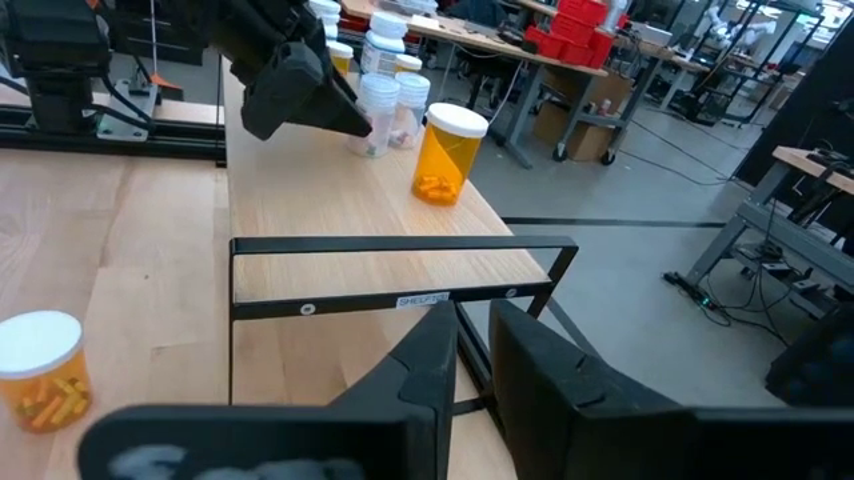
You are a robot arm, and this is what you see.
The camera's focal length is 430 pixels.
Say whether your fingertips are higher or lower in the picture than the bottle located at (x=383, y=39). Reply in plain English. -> In the picture, the fingertips appear lower than the bottle located at (x=383, y=39).
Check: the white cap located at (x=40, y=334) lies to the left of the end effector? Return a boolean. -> true
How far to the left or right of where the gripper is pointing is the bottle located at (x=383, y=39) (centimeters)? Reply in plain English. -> Estimate: 6.0 cm left.
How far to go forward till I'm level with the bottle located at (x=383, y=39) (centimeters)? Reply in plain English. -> 41.9 cm.
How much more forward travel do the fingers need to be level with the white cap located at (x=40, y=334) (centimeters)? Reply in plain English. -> It's 11.9 cm.
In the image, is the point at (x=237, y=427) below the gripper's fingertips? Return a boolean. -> True.
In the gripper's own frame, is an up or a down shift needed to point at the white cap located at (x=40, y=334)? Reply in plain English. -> Move the gripper down.
